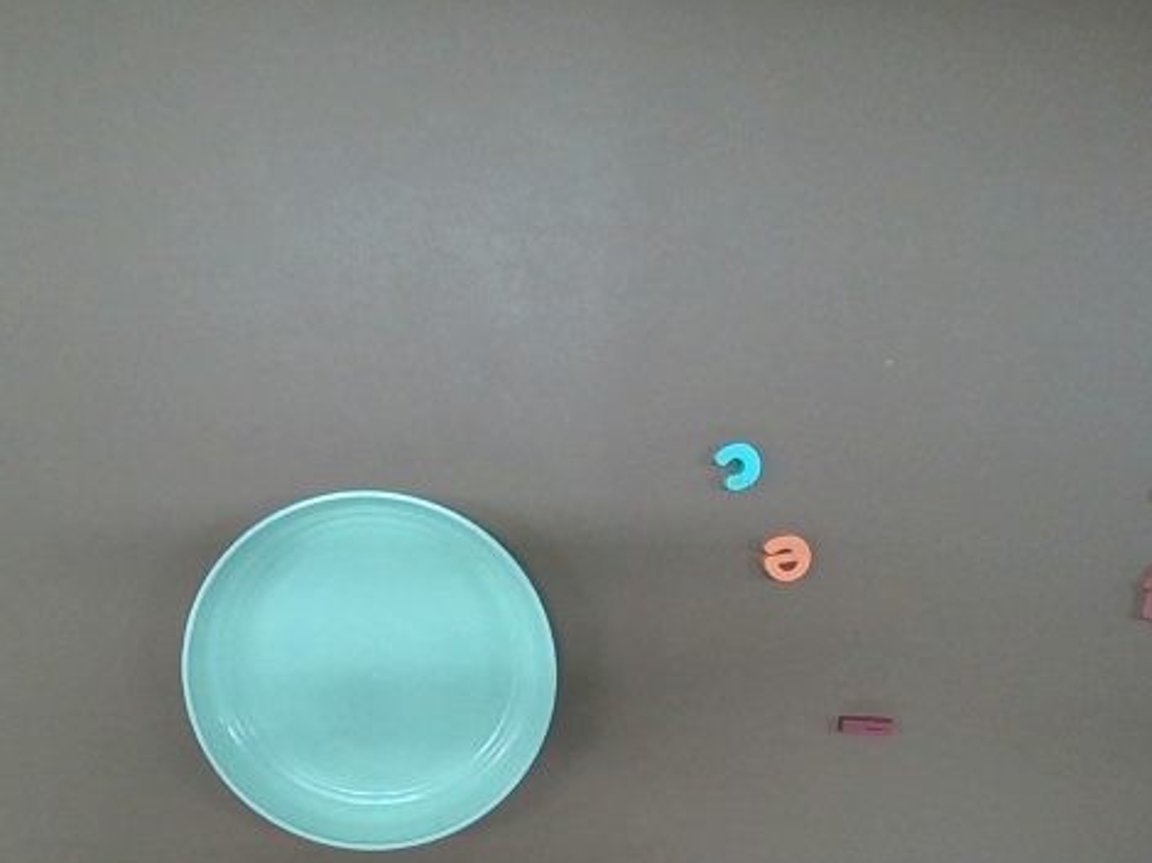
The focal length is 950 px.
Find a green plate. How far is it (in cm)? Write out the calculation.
Location: (366, 638)
Opposite edges: (185, 671), (555, 671)
Size in pixels = 555 − 185 = 370 px
Physical size ≈ 19.6 cm
Distance = focal length × physical size ÷ size in pixels = 950 × 19.6 ÷ 370 = 50.3 cm
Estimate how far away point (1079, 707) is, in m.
0.527
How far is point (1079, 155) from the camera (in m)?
0.475
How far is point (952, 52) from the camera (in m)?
0.466
